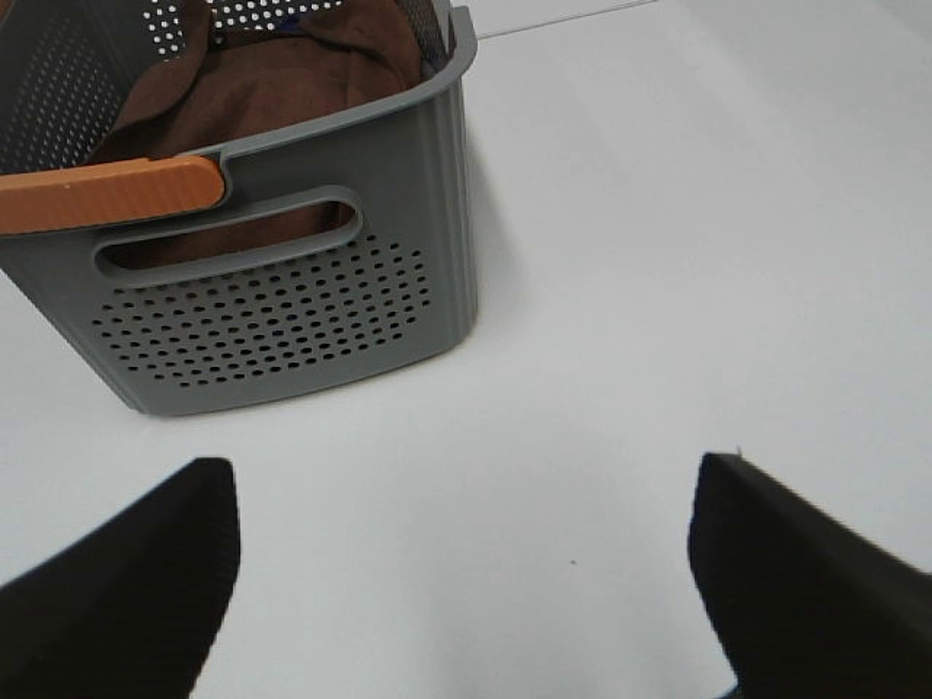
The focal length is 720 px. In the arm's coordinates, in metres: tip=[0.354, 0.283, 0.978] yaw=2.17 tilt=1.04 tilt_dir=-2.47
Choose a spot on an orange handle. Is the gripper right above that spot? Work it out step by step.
Orange handle: at (109, 192)
Where the gripper would land: below the image
Offset right in the image ≈ -0.146 m
Offset up in the image ≈ 0.166 m
Image right, in the arm's axes = (cos(yaw), sin(yaw)) = (cos(2.17), sin(2.17)) = (-0.564, 0.826)
Image up, in the arm's axes = (-sin(yaw), cos(yaw)) = (-0.826, -0.564)
Move = offset right × image right + offset up × image up = -0.146 × (-0.564, 0.826) + 0.166 × (-0.826, -0.564) = (-0.055, -0.214) m
New position = tip + move = (0.354, 0.283) + (-0.055, -0.214) = (0.299, 0.069) m
Length of the move = √((-0.055)² + (-0.214)²) = 0.221 m
Lined up (within 0.02 m)? 0.221 ≥ 0.02, so no
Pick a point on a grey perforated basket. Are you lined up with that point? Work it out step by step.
Grey perforated basket: at (291, 313)
Where the gripper would land: below the image
Offset right in the image ≈ -0.105 m
Offset up in the image ≈ 0.185 m
Image right, in the arm's axes = (cos(yaw), sin(yaw)) = (cos(2.17), sin(2.17)) = (-0.564, 0.826)
Image up, in the arm's axes = (-sin(yaw), cos(yaw)) = (-0.826, -0.564)
Move = offset right × image right + offset up × image up = -0.105 × (-0.564, 0.826) + 0.185 × (-0.826, -0.564) = (-0.094, -0.191) m
New position = tip + move = (0.354, 0.283) + (-0.094, -0.191) = (0.260, 0.092) m
Length of the move = √((-0.094)² + (-0.191)²) = 0.213 m
Lined up (within 0.02 m)? 0.213 ≥ 0.02, so no
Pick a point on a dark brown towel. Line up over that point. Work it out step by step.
Dark brown towel: at (277, 88)
Where the gripper would land: below the image
Offset right in the image ≈ -0.127 m
Offset up in the image ≈ 0.339 m
Image right, in the arm's axes = (cos(yaw), sin(yaw)) = (cos(2.17), sin(2.17)) = (-0.564, 0.826)
Image up, in the arm's axes = (-sin(yaw), cos(yaw)) = (-0.826, -0.564)
Move = offset right × image right + offset up × image up = -0.127 × (-0.564, 0.826) + 0.339 × (-0.826, -0.564) = (-0.208, -0.296) m
New position = tip + move = (0.354, 0.283) + (-0.208, -0.296) = (0.146, -0.013) m
Length of the move = √((-0.208)² + (-0.296)²) = 0.362 m
Lined up before moving (within 0.02 m)? 0.362 ≥ 0.02, so no
